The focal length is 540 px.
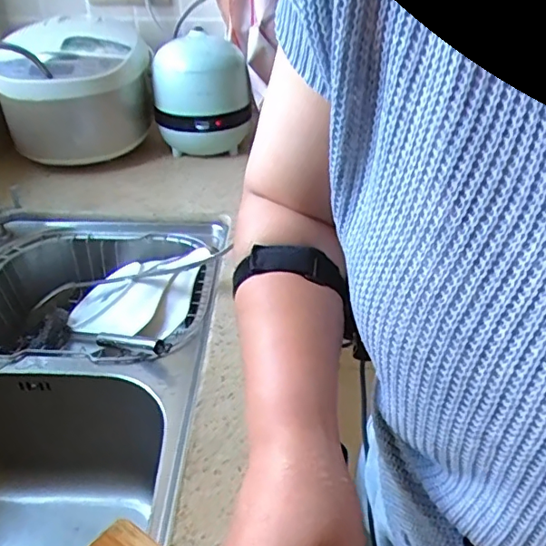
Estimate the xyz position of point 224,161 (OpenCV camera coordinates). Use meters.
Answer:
(-0.092, -0.211, 1.027)

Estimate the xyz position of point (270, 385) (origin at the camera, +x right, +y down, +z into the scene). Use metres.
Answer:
(-0.001, 0.064, 0.307)

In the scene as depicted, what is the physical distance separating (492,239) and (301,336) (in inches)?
5.44

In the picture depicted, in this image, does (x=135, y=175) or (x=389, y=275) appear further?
(x=135, y=175)

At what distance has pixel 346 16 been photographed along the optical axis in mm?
244

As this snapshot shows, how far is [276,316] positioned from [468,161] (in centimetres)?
15.8

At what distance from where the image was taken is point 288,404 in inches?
11.36

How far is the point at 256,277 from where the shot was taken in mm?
362

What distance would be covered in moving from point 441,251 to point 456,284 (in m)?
0.015

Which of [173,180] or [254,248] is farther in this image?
[173,180]

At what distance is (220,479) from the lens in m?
0.455

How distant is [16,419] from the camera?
656 mm

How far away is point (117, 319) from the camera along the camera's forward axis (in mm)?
672

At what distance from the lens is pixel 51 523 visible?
2.137 feet

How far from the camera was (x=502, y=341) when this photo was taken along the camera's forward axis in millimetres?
212

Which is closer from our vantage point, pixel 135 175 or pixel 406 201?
pixel 406 201

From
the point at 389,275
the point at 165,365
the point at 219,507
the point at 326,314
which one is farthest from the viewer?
the point at 165,365

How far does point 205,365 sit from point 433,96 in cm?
41.0

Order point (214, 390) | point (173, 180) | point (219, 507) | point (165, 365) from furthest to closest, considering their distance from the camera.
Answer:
point (173, 180) → point (165, 365) → point (214, 390) → point (219, 507)

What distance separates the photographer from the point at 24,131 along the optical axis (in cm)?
96.6

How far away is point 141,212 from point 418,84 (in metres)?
0.685

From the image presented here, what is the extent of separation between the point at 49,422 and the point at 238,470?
31.9cm

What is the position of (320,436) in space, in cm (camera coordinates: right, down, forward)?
(2.5, 8.6, 28.3)
